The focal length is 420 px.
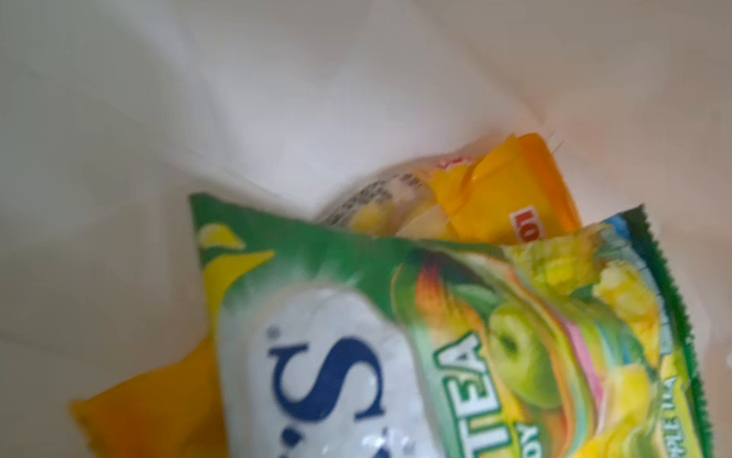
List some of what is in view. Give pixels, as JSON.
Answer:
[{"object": "yellow-orange packet", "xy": [150, 422]}]

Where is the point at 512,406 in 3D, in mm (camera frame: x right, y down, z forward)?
(31, 35, 85)

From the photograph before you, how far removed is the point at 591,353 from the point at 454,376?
4.7cm

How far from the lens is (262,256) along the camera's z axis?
0.082 m

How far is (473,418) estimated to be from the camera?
79mm

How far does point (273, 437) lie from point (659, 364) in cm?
11.7

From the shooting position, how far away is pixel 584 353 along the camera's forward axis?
0.339ft

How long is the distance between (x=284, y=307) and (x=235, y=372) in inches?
0.53

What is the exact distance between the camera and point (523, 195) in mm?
141

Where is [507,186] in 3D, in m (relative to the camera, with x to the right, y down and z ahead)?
(0.047, -0.012, 0.140)

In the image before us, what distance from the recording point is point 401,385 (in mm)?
76

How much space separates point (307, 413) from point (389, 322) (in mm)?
22

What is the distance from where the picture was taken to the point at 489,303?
9.8cm

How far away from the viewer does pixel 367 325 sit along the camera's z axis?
79 millimetres

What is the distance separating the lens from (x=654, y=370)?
0.118m
